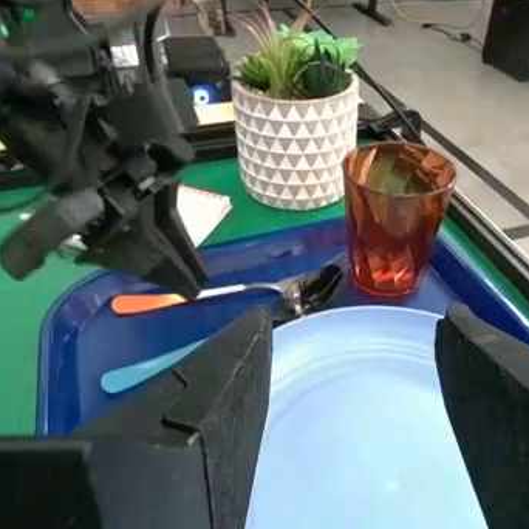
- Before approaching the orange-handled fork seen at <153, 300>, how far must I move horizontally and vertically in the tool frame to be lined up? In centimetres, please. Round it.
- left 15cm and down 14cm
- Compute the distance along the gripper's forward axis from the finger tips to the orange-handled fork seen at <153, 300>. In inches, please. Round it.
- 11in
